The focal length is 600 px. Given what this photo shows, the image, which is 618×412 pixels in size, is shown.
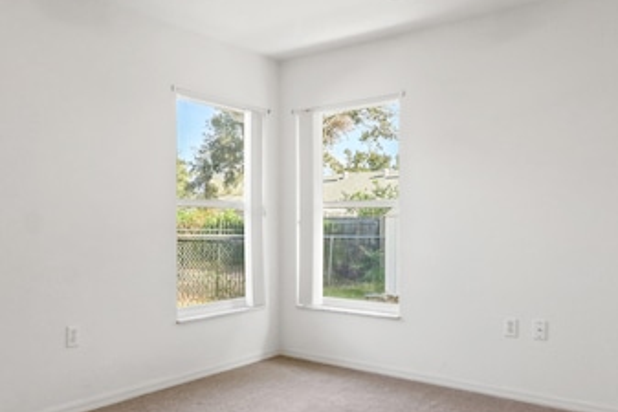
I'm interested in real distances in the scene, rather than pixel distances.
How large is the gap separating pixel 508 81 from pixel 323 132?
1581 millimetres

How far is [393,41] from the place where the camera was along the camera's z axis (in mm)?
4392

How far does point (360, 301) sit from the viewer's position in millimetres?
4715

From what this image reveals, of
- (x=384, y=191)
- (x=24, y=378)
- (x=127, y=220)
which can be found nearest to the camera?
(x=24, y=378)

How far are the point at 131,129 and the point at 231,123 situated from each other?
1.04 meters

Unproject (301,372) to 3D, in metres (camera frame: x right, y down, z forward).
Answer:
(-0.06, 1.21, 4.43)

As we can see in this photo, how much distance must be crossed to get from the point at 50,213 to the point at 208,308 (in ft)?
4.89

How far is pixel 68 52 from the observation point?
11.5 feet

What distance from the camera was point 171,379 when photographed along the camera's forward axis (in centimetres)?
409

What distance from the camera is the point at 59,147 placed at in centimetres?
344

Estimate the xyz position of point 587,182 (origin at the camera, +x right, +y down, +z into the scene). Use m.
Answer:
(1.63, -0.14, 3.59)

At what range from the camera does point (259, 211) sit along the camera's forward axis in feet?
15.9

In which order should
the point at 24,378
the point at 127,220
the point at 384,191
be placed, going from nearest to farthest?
1. the point at 24,378
2. the point at 127,220
3. the point at 384,191

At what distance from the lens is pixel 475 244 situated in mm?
4020

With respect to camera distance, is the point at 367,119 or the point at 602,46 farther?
the point at 367,119

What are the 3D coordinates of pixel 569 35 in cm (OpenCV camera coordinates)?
(156, -103, 364)

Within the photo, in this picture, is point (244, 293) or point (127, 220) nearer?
point (127, 220)

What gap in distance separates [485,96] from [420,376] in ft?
6.43

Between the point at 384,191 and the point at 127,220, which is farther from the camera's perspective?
the point at 384,191

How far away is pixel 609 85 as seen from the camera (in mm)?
3508

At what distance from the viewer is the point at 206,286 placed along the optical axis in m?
4.47

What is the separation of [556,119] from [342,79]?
1.65m

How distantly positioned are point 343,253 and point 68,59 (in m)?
2.46
